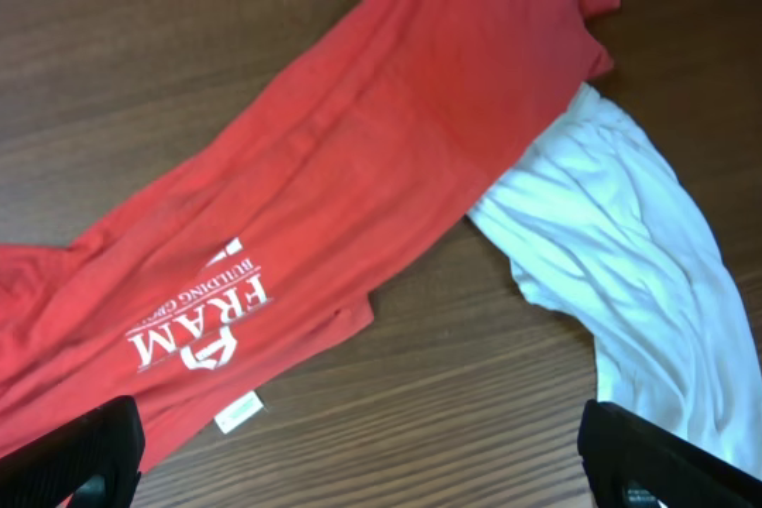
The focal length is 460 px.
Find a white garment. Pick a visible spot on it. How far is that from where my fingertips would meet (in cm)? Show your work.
Where the fingertips would meet: pixel (368, 420), depth ≈ 9.5 cm
White garment: pixel (628, 242), depth ≈ 33.6 cm
Forward = object depth − fingertip depth = 33.6 − 9.5 = 24.1 cm
Right of the fingertips ≈ 19.1 cm
Down from the fingertips ≈ -4.3 cm
Total distance = √(forward² + right² + down²) = √(24.1² + 19.1² + (-4.3)²) = 31.1 cm
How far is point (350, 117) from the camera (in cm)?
36.6
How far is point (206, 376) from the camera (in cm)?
32.7
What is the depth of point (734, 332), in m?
0.320
